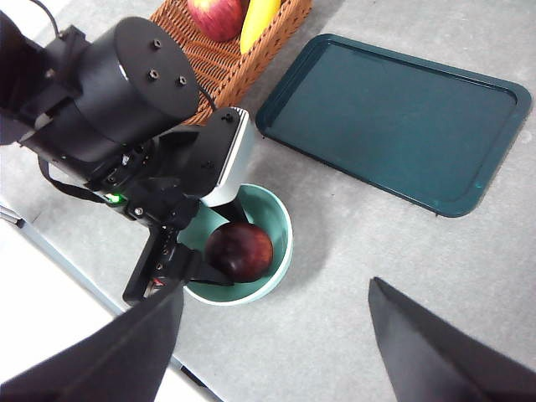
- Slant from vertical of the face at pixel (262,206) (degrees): 23
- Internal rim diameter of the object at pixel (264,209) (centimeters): 10.5
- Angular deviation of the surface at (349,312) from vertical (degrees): 90
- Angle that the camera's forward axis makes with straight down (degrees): 30
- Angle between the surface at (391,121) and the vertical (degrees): 89
